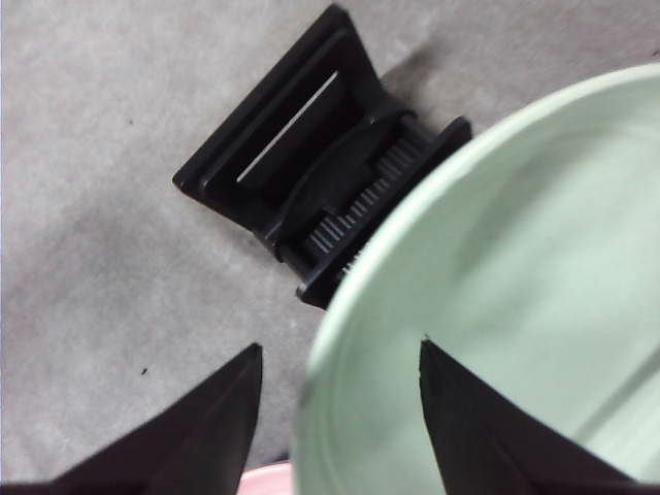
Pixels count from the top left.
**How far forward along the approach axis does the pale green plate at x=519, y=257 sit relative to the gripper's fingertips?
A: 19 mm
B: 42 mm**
B

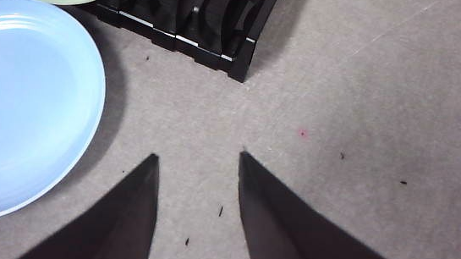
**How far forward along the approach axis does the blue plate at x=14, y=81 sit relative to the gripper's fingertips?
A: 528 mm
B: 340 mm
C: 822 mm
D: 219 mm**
D

